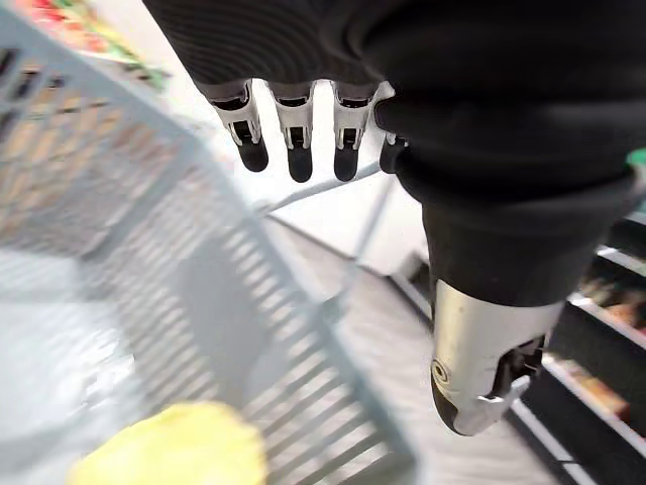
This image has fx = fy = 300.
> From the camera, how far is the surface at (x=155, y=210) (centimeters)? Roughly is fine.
About 31 cm
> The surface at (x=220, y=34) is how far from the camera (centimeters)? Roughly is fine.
About 7 cm
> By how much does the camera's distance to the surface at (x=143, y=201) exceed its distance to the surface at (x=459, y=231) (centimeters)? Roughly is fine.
About 23 cm
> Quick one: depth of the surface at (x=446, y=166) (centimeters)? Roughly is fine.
About 6 cm
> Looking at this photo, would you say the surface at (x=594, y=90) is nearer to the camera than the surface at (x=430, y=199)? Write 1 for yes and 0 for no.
1
